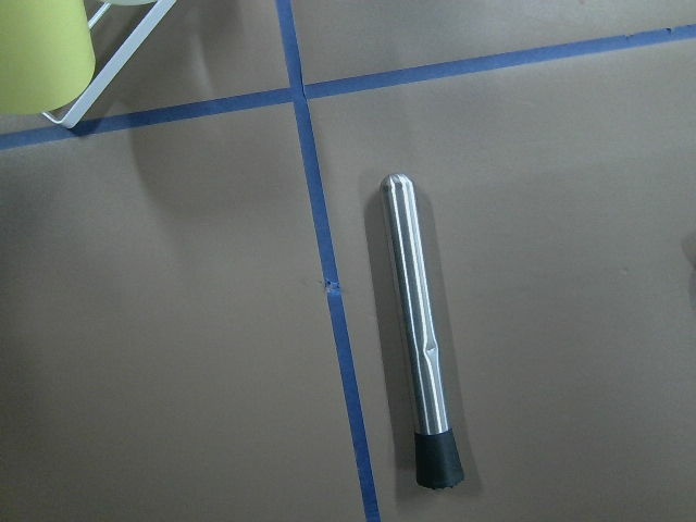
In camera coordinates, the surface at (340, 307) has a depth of 350 mm.
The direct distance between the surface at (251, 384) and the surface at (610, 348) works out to 254 mm.
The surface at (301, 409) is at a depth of 350 mm.
